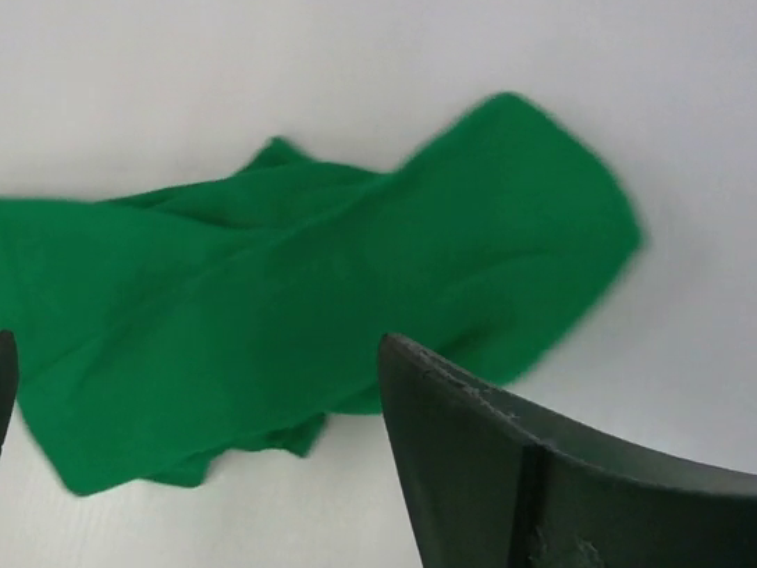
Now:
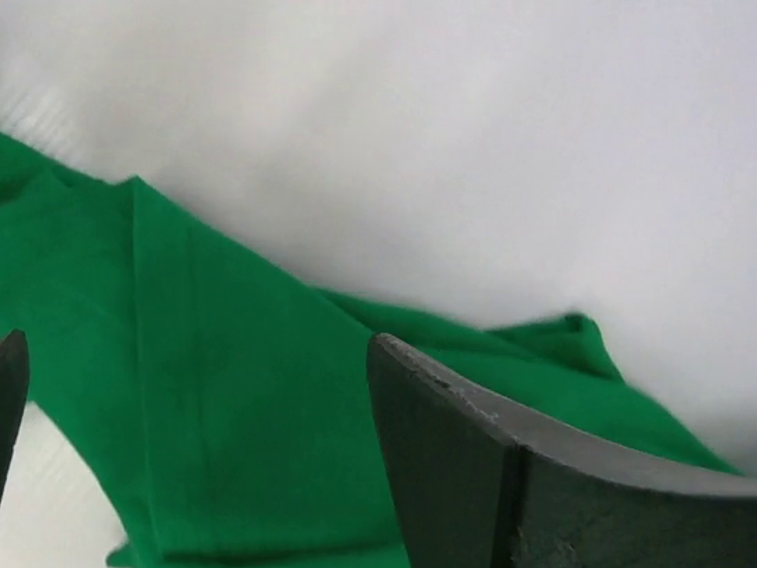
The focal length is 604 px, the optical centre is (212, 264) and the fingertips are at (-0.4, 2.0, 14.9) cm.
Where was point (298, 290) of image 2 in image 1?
[89, 208]
